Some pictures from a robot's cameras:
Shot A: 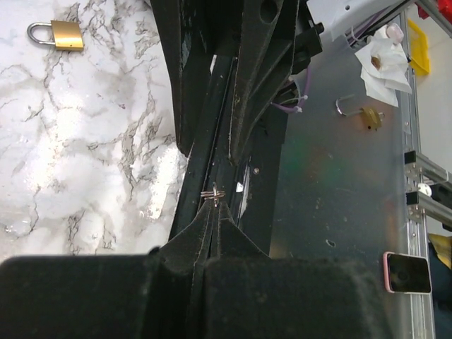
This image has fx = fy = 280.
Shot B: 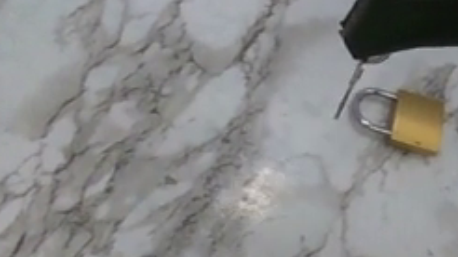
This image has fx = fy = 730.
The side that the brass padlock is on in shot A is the left.
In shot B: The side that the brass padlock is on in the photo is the right.
